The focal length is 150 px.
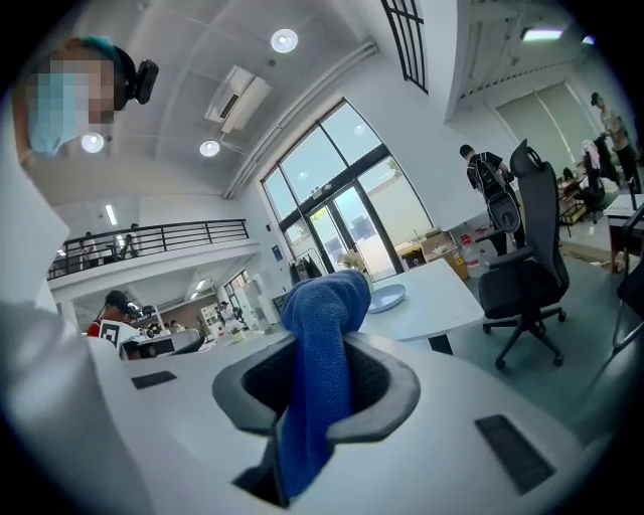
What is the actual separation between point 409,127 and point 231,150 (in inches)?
198.61

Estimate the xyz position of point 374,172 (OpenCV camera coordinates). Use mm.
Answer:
(1207, -1782, 2954)

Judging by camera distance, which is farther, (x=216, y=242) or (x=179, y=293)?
(x=179, y=293)

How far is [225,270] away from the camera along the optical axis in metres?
5.670

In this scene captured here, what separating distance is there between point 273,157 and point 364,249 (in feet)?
12.066

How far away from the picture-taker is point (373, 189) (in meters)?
3.039

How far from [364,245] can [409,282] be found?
265.2 centimetres

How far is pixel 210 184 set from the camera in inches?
171.23

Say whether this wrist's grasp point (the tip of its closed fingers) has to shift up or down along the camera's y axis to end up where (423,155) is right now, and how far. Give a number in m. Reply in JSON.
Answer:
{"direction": "up", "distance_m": 1.832}

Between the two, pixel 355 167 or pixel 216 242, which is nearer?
pixel 355 167

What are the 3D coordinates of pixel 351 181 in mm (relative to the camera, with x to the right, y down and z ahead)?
(740, -1663, 3220)

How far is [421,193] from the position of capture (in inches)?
91.22

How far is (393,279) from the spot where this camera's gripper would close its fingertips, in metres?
1.012

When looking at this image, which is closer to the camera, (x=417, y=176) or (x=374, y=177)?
(x=417, y=176)

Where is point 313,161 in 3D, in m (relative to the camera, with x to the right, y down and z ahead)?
(-0.147, -2.456, 3.635)

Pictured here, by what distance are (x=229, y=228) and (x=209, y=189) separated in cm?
158.6

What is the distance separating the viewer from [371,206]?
10.160 feet

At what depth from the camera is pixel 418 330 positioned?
1.247ft

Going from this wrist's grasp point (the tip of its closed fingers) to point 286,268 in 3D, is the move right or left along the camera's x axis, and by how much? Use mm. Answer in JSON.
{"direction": "left", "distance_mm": 929}

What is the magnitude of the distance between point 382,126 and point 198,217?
5334mm

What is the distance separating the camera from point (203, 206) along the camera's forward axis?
4083mm

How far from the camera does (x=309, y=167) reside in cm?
373.3

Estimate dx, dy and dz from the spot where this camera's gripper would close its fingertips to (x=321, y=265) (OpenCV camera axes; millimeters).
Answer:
(69, 213, 3783)

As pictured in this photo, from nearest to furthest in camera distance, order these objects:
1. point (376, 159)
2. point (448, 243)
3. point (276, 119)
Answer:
point (448, 243) → point (376, 159) → point (276, 119)

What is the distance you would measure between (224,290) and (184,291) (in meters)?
1.857

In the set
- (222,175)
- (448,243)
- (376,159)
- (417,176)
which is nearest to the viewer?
(448,243)

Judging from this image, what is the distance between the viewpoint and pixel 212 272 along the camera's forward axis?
16.705 feet
